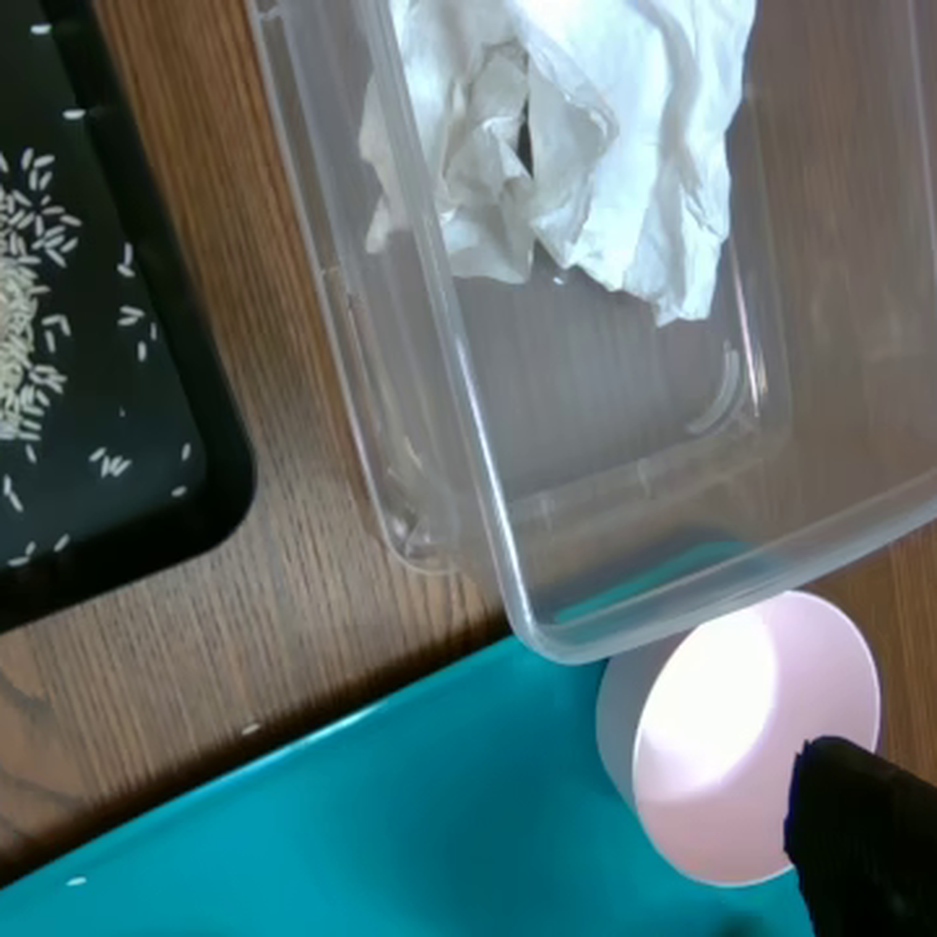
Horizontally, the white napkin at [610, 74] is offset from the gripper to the right.
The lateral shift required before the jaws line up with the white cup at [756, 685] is 6.4 in to the right.
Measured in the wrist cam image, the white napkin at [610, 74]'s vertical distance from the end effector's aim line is 2.7 in up.
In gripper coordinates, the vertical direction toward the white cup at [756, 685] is down.
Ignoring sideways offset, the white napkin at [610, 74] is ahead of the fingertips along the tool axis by 8.0 in.
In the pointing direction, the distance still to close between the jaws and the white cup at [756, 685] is 8.8 in.
